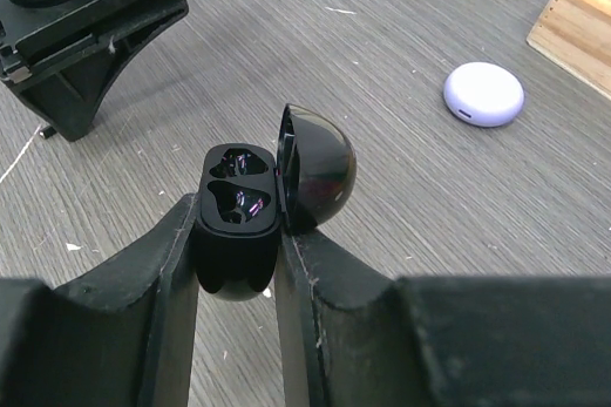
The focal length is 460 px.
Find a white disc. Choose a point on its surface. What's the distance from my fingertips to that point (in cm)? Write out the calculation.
Where the fingertips would meet: at (236, 204), depth ≈ 14.9 cm
White disc: at (482, 94), depth ≈ 29.3 cm
Forward = object depth - fingertip depth = 29.3 - 14.9 = 14.4 cm
Right of the fingertips ≈ 15.5 cm
Down from the fingertips ≈ -5.3 cm
Total distance = √(forward² + right² + down²) = √(14.4² + 15.5² + (-5.3)²) = 21.8 cm
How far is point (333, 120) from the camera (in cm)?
30.6
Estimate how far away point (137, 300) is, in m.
0.065
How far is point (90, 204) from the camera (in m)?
0.269
